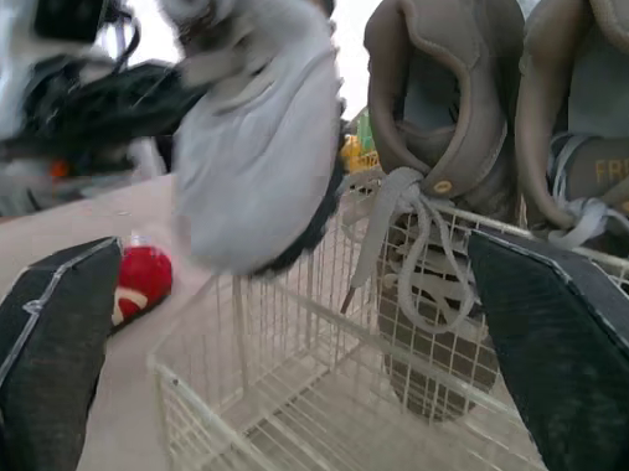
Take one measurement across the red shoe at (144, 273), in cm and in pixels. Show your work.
True size ≈ 7.5 cm
Edges: (140, 317), (148, 245)
Size in the image = sqrt((148 - 140)^2 + (317 - 245)^2) = 72 px
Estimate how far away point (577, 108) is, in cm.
19.7
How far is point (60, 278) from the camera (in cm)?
7.4
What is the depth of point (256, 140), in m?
0.160
